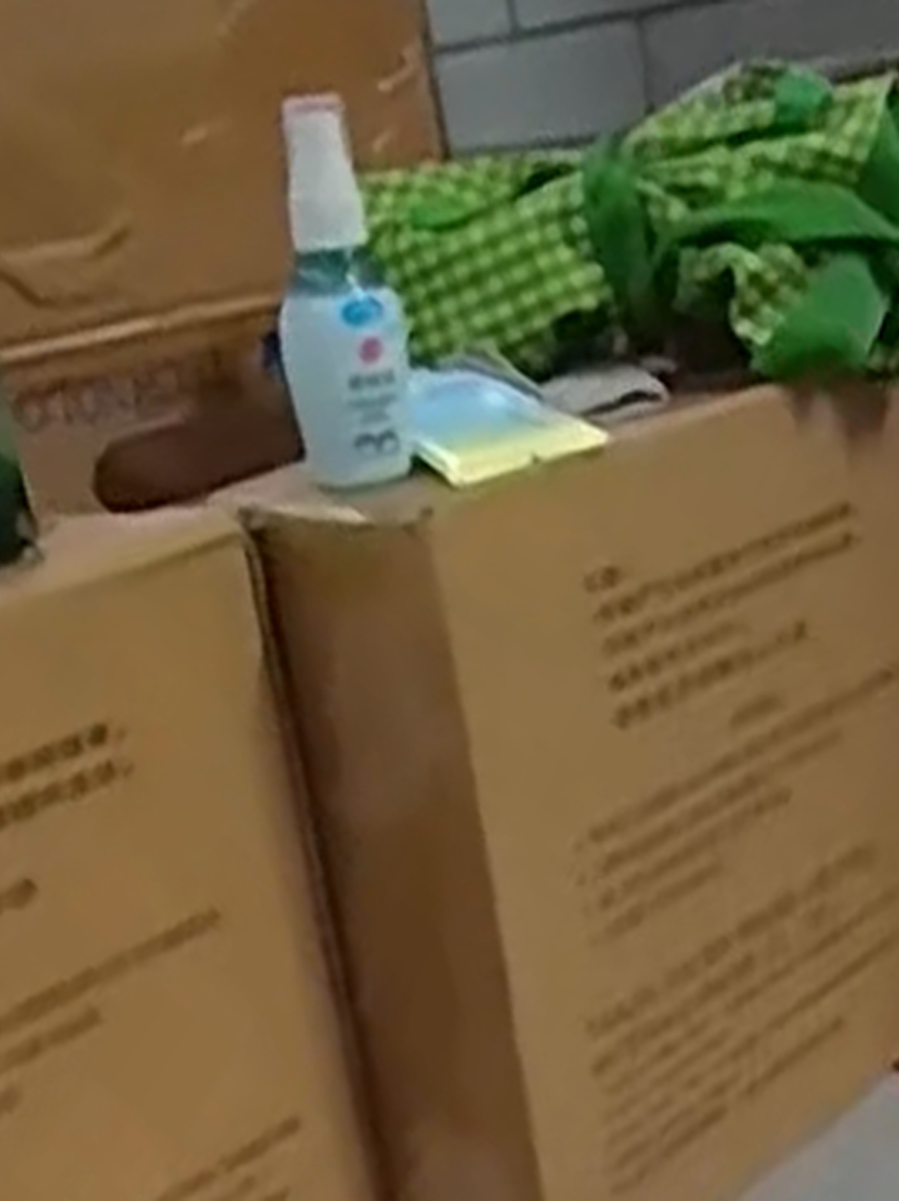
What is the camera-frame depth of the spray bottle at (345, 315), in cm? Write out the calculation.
Edge pixels: (328, 93), (353, 489)
Real size parallel to the image plane ≈ 12.5 cm
Apparent size = √((353 − 328)² + (489 − 93)²) = 397 px
Focal length ≈ 2200 px
Depth = focal length × real size ÷ apparent size = 2200 × 12.5 ÷ 397 = 69.3 cm
